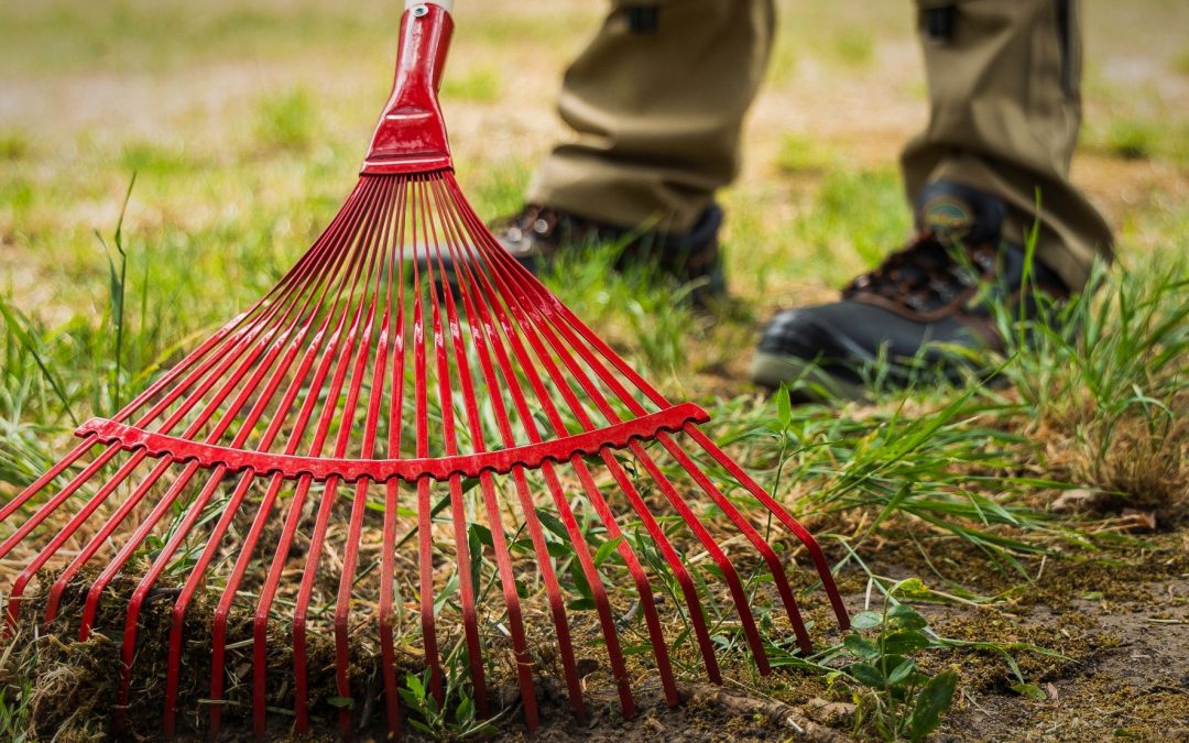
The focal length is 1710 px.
Which lies at the greater depth: the wavy metal brace bar or the black work boot seen at [911, 303]? black work boot
What's the camera's distance to the weed seen at [895, 674] in millimeters? No need to be exact. Number only. 761
So how far away from us is the boot tongue seen at [960, 214] in this picture in millimeters? No need to be exact. Number only. 1231
What's the range from the camera to the rake tine seen at [339, 450] in millimeters? No need to be exact. Number only. 853
Say which is nearer to the lens: the surface at [1156, 448] or the surface at [962, 126]. surface at [1156, 448]
